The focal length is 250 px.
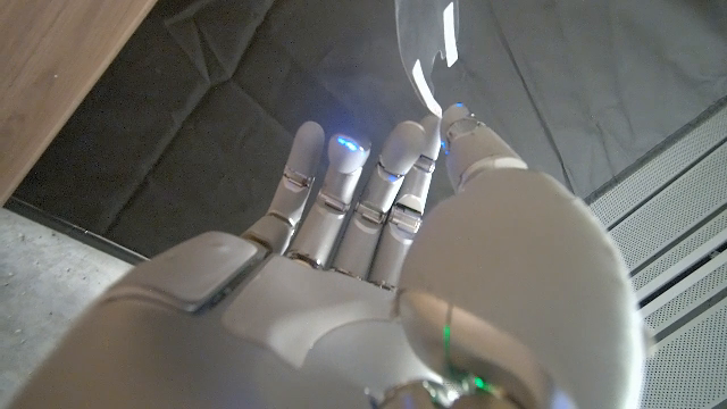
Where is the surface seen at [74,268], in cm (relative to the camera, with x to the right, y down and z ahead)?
(-54.9, 9.5, 47.3)

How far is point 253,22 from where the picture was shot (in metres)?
0.369

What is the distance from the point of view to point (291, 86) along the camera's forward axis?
16.31 inches

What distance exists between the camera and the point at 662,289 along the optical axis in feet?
3.120

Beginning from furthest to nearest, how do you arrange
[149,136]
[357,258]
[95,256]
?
[95,256] > [149,136] > [357,258]

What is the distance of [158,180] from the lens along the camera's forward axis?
444mm

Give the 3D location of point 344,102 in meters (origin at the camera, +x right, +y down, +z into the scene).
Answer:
(-0.040, -0.179, 0.441)

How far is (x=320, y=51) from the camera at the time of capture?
0.401 m

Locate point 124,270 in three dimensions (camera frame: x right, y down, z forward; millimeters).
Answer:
(-489, 107, 507)

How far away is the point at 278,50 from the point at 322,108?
99 mm

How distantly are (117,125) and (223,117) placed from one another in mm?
157

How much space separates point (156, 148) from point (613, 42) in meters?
0.854

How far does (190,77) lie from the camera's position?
1.263 ft

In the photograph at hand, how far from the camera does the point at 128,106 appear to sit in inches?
15.24

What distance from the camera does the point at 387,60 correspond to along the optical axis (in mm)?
425

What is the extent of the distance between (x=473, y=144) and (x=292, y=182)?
84 millimetres

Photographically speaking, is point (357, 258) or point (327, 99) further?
point (327, 99)

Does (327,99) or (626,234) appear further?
(626,234)

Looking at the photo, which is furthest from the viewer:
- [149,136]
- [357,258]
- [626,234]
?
[626,234]

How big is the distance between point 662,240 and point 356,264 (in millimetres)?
1489

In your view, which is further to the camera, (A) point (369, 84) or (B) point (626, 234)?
(B) point (626, 234)

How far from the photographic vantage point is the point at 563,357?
0.150 feet

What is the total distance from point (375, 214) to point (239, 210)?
1.501ft
